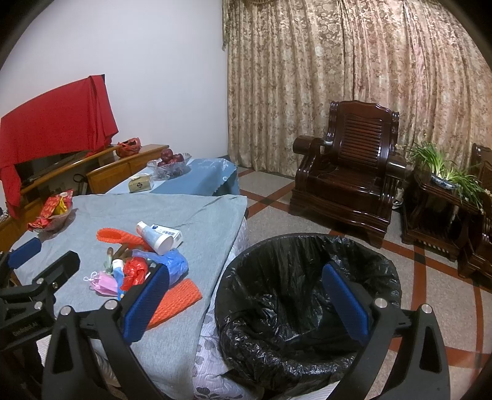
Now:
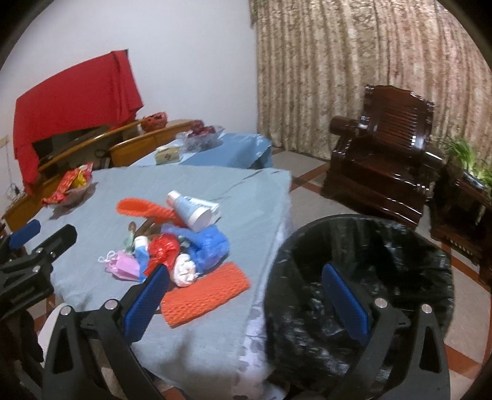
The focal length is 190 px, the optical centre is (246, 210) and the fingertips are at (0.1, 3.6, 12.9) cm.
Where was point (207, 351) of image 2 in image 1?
[170, 348]
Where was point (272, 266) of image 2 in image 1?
[220, 280]
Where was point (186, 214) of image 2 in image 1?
[152, 241]
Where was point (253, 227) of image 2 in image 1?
[209, 249]
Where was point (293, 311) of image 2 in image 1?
[231, 314]
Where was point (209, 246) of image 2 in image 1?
[170, 266]
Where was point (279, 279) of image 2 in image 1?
[224, 291]
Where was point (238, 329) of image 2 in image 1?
[193, 331]
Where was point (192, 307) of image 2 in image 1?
[157, 313]
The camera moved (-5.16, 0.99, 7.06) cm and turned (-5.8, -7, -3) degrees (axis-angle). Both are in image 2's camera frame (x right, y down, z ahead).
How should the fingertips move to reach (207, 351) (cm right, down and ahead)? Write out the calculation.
In image 1: (170, 348)
Lens distortion: too large to triangulate
Estimated depth ≈ 18.7 cm
Right of the camera ≈ -4.9 cm
Down from the camera ≈ 17.9 cm
Offset = (right, down, depth) - fingertips = (-4.9, 17.9, 18.7) - (0.1, 3.6, 12.9) = (-5.0, 14.3, 5.8) cm
If I closed now, would that point be between the fingertips? no
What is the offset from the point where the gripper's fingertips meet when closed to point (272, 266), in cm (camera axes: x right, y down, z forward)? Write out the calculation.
In image 1: (220, 280)
Lens distortion: too large to triangulate
Estimated depth ≈ 27.6 cm
Right of the camera ≈ 4.0 cm
Down from the camera ≈ 8.4 cm
Offset = (right, down, depth) - fingertips = (4.0, 8.4, 27.6) - (0.1, 3.6, 12.9) = (3.9, 4.8, 14.7) cm
If I closed now, would that point be between the fingertips? no
